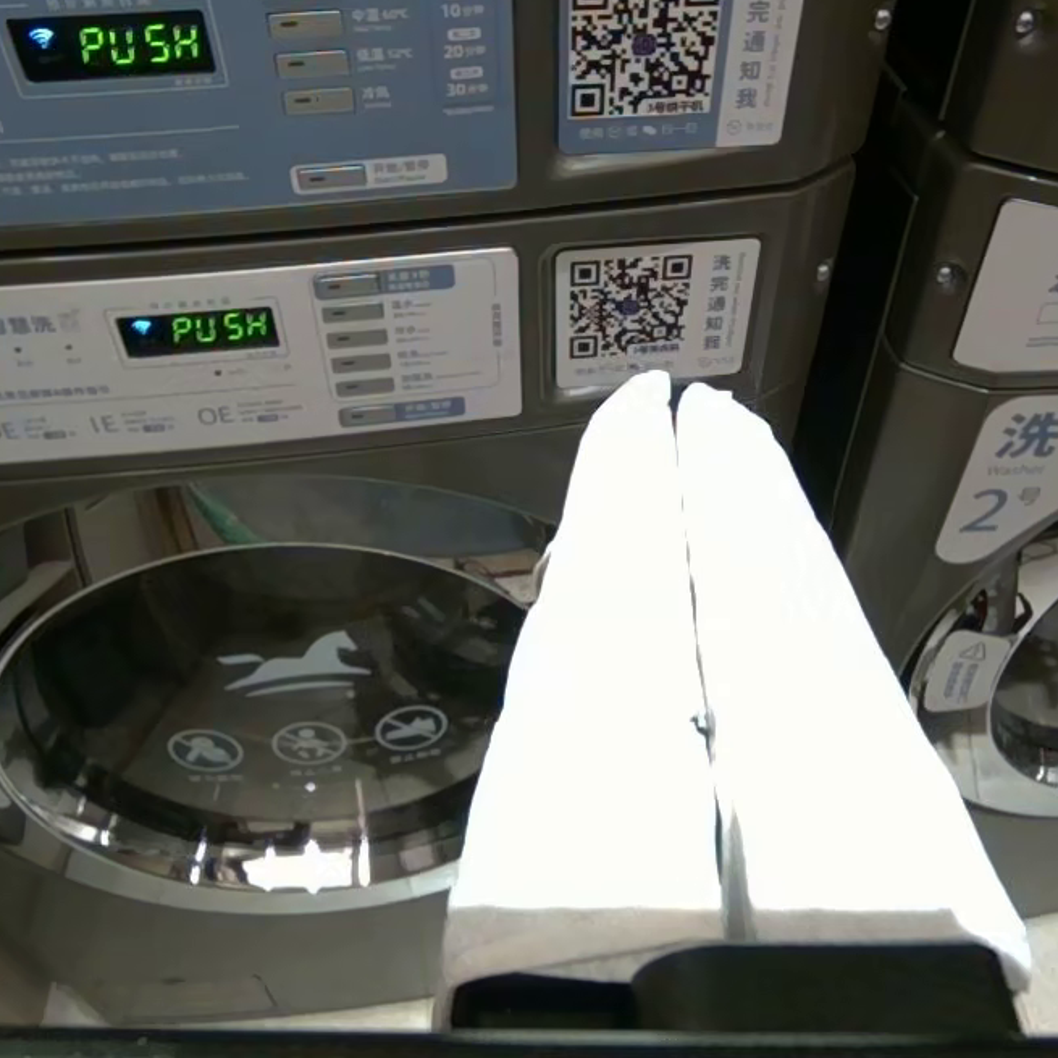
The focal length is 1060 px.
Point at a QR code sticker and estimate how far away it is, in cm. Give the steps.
Position in the image: (643, 10)
Endpoints: (567, 41), (717, 41)
Size in the image = 717 − 567 = 150 px
Physical size ≈ 6.3 cm
Depth = focal length × physical size / size in the image = 1060 × 6.3 / 150 = 44.5 cm
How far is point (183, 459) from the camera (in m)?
0.555
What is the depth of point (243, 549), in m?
0.639
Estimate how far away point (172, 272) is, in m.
0.476
